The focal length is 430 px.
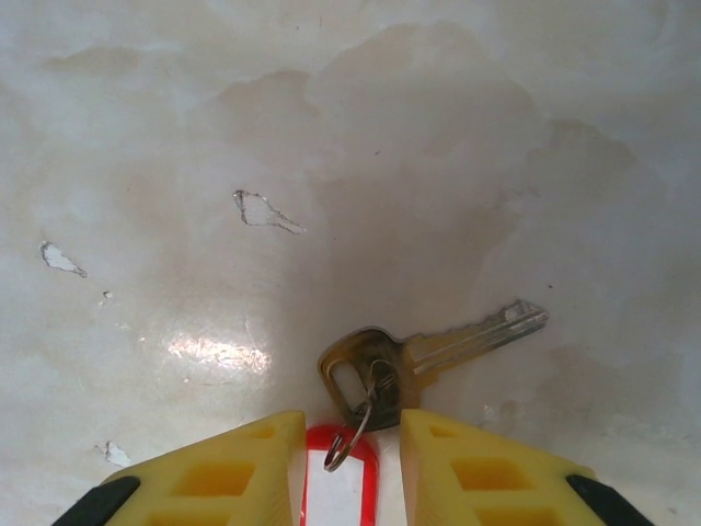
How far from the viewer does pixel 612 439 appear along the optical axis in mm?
101

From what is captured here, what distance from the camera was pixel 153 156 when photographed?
3.79 inches

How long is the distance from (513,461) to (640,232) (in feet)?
0.18

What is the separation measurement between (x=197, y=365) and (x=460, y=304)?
65mm

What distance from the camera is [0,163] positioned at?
0.10m

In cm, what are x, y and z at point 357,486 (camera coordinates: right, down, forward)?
(0.2, 5.5, 10.9)

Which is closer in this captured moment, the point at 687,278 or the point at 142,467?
the point at 142,467

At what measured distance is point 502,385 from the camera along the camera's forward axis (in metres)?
0.10

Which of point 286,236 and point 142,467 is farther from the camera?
point 286,236

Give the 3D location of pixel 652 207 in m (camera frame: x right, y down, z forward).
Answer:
(0.063, -0.013, 0.089)

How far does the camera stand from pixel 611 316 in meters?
0.10

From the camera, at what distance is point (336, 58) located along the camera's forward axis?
3.48 inches

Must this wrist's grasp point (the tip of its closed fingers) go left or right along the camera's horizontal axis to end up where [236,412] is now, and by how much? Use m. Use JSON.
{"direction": "left", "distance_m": 0.029}

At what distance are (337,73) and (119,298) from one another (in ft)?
0.24

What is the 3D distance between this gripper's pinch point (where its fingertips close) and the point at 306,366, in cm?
1.9

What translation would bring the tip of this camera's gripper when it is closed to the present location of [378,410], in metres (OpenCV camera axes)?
(0.006, -0.001, 0.010)

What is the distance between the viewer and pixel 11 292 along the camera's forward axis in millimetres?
107

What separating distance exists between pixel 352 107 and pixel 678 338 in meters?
0.09

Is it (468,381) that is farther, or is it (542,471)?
(468,381)

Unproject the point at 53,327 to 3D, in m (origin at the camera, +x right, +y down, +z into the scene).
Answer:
(-0.075, 0.015, 0.108)

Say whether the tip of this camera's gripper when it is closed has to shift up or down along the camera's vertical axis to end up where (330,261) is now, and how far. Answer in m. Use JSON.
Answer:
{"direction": "up", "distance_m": 0.037}

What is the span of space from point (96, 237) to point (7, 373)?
4.7 centimetres

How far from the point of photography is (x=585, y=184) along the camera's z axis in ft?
0.29

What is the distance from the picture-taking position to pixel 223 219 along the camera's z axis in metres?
0.10

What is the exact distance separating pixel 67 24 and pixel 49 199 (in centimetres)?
3.9
